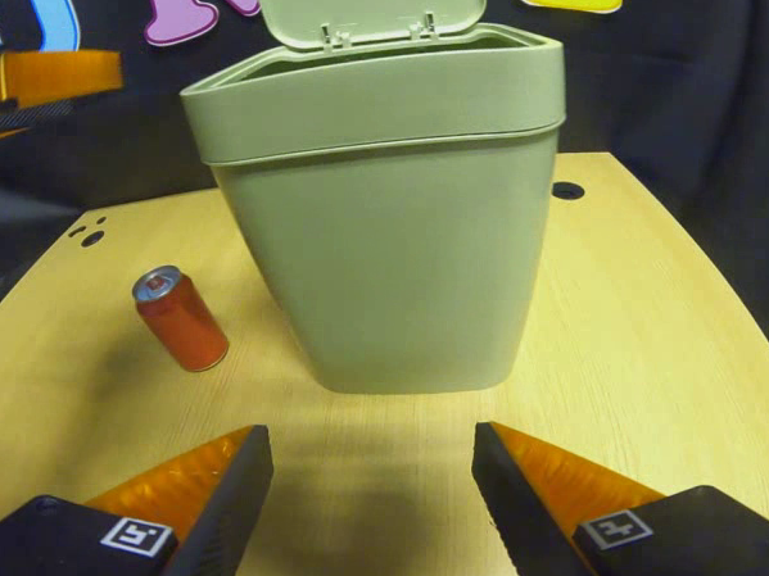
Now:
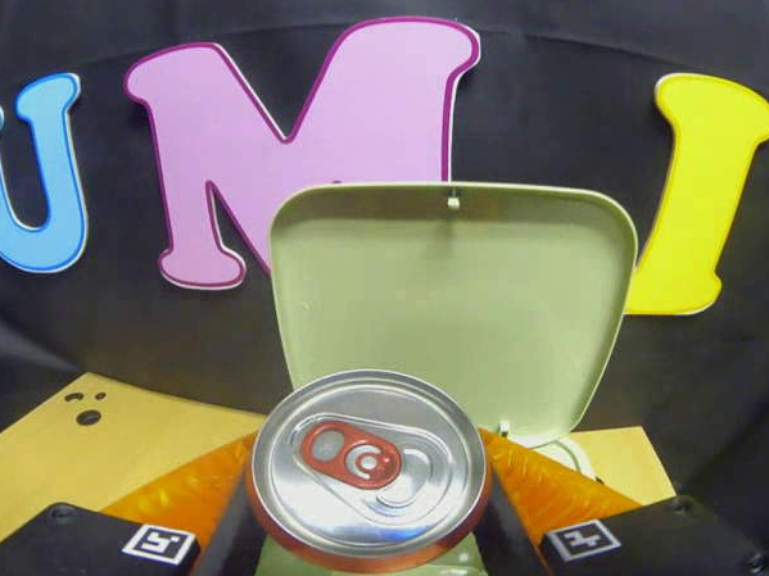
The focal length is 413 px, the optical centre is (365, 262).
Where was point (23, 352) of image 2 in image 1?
[28, 212]
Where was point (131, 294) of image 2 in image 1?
[123, 84]
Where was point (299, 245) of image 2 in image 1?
out of view
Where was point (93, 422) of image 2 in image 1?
[95, 241]
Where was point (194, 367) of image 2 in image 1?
[184, 141]
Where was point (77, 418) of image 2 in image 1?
[82, 243]
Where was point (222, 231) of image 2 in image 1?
out of view
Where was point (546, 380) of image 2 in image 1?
out of view
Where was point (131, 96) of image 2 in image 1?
out of view
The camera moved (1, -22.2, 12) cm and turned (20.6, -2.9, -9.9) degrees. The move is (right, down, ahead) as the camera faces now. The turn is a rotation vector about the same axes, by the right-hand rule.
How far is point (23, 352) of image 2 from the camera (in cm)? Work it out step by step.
Match in image 1: (28, 212)
Lens distortion: too large to triangulate
Depth ~ 68.4 cm
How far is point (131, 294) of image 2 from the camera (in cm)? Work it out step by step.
Match in image 1: (123, 84)
Lens distortion: too large to triangulate
Depth ~ 49.9 cm
